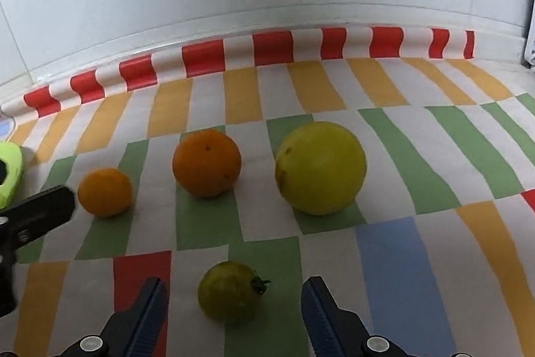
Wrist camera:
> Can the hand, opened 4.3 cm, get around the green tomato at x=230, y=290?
yes
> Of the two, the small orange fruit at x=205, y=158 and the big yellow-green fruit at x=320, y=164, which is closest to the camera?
The nearer one is the big yellow-green fruit.
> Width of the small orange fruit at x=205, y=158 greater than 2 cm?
yes
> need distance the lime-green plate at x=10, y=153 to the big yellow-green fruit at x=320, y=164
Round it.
approx 29 cm
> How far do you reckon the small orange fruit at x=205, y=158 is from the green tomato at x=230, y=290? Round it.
I get 8 cm.
